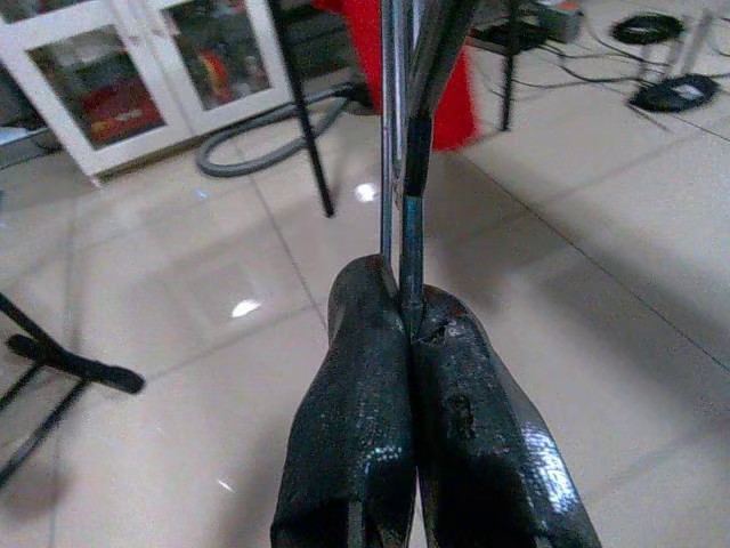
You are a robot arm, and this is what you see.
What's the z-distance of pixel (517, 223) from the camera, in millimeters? 1003 mm
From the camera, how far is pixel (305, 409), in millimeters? 62 mm
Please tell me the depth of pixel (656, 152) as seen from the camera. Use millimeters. 1076 mm
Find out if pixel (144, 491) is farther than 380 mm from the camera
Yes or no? Yes
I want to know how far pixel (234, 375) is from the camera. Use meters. 0.879 m
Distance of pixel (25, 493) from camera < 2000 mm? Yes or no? Yes
